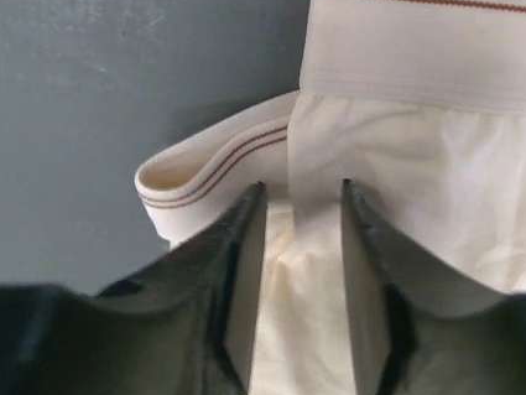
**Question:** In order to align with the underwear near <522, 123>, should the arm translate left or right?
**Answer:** Right.

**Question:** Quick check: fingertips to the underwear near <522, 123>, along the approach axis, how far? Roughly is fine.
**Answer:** 0.01 m.

